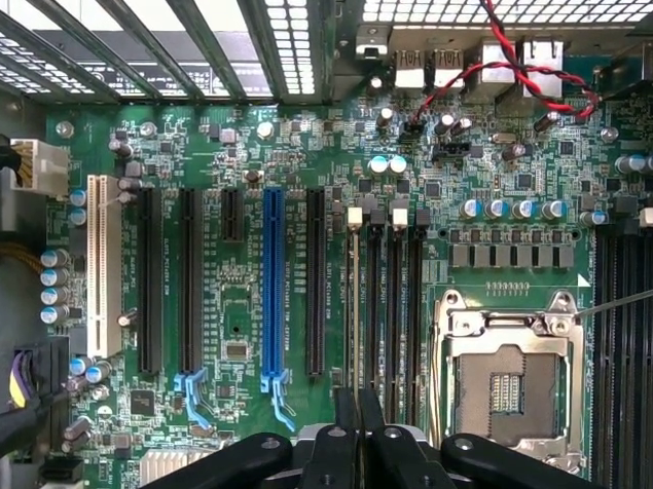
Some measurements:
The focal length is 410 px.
sensor-to-surface at (267, 386) distance (centimeters): 18.9
CPU socket pixel: (506, 379)
